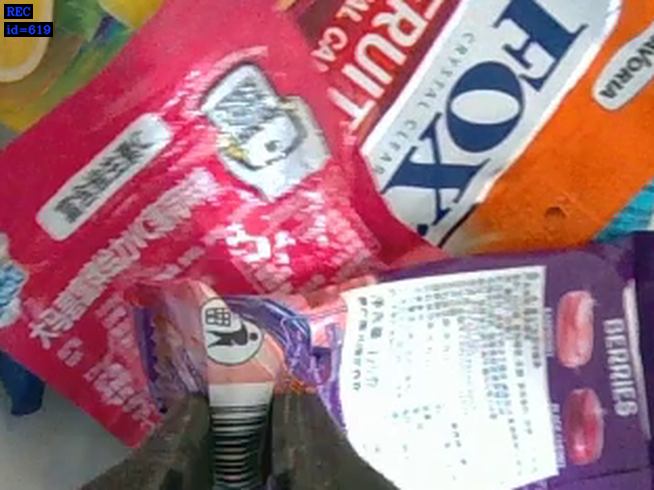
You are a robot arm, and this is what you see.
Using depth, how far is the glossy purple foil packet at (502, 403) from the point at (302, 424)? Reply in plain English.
About 76 mm, straight-line.
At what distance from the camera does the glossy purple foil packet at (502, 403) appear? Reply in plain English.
Depth: 179 mm.
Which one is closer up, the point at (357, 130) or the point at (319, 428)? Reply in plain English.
Looks like the point at (319, 428).
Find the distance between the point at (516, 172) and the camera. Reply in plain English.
That's 191 mm.
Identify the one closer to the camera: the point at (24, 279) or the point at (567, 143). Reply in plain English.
The point at (24, 279).
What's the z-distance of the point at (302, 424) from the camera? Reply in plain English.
Depth: 115 mm.
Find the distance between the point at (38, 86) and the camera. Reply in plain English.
Approximately 172 mm.
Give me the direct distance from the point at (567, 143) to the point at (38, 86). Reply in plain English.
Estimated: 117 mm.
